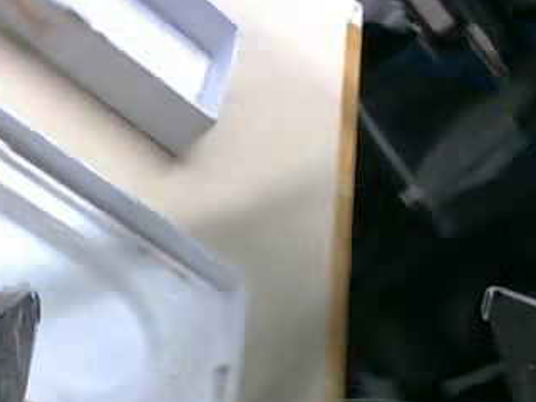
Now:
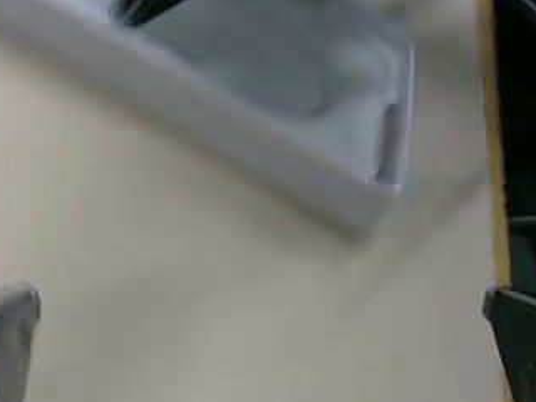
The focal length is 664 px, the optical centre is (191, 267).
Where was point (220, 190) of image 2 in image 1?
out of view
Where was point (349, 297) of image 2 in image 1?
out of view
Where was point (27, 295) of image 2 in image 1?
on the gripper
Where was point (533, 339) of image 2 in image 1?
on the gripper
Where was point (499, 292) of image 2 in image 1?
on the gripper
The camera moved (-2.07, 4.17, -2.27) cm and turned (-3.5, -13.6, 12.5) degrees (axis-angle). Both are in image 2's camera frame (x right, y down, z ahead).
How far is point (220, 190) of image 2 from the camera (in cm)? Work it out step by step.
Match in image 1: out of view, so can't triangulate
Depth: about 17.9 cm
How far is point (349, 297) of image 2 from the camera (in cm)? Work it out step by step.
Match in image 1: out of view, so can't triangulate
Depth: about 17.9 cm
